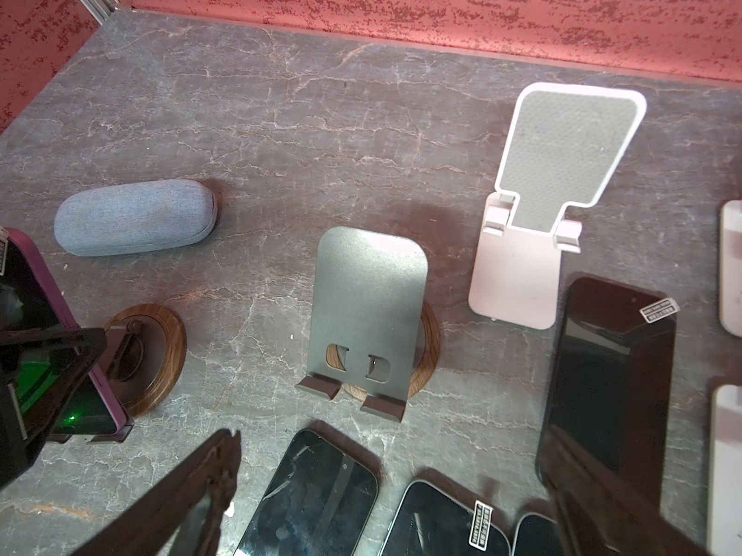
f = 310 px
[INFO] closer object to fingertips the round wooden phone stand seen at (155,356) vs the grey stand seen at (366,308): The grey stand.
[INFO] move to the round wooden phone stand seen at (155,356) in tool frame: Left by 7.5 inches, down by 3.7 inches, forward by 5.8 inches.
